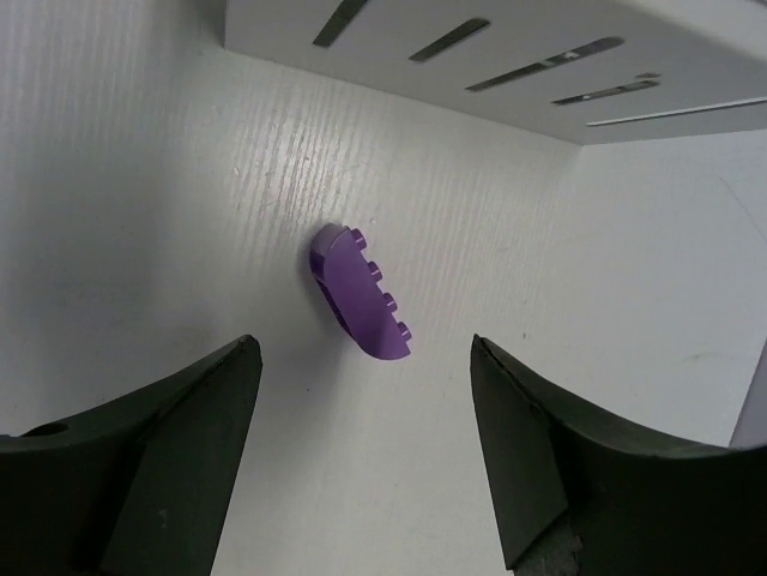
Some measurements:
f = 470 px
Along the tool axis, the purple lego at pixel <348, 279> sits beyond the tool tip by 4.7 cm.
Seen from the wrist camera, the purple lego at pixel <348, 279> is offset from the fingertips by 0.9 cm left.
